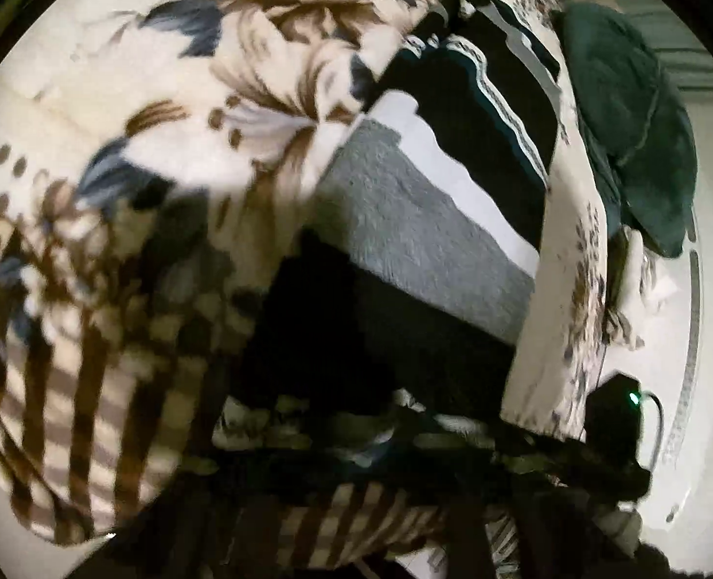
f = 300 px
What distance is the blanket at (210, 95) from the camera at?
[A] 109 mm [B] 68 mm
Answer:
A
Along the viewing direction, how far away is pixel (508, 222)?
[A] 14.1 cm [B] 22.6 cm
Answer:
B
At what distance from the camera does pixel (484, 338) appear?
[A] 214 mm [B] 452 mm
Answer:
A
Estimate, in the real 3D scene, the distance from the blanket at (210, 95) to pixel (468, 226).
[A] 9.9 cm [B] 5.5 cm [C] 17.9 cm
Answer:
C
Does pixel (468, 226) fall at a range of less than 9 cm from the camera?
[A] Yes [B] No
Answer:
B
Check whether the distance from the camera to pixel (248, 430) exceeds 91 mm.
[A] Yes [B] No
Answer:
A
